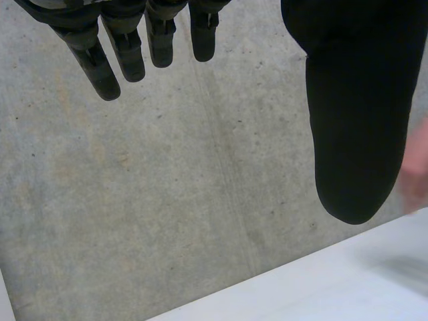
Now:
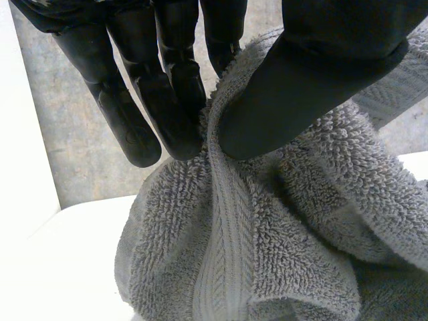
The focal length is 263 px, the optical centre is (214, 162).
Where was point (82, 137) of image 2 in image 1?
[52, 285]
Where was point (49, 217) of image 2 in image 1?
out of view
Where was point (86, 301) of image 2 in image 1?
out of view
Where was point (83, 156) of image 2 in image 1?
[55, 305]
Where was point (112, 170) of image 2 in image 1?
[86, 312]
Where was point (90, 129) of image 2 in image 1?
[60, 275]
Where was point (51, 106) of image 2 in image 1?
[17, 261]
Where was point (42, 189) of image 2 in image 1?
out of view
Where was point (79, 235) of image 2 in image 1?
out of view
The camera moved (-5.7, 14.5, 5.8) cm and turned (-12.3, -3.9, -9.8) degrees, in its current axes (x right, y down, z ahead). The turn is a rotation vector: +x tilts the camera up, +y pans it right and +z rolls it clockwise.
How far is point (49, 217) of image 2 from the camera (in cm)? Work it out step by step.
Match in image 1: out of view, so can't triangulate
Estimated depth ≈ 58.1 cm
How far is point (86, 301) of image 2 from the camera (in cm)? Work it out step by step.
Match in image 1: out of view, so can't triangulate
Estimated depth ≈ 33.3 cm
